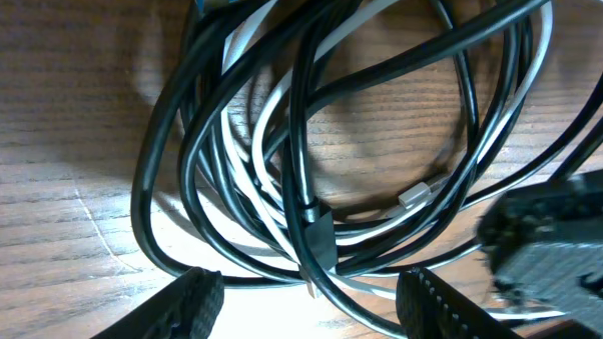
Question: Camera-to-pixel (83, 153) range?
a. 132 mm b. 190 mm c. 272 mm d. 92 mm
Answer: d

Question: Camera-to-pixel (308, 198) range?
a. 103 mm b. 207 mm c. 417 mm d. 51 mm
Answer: a

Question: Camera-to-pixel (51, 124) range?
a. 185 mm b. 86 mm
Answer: b

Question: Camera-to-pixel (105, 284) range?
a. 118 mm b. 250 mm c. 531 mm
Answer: a

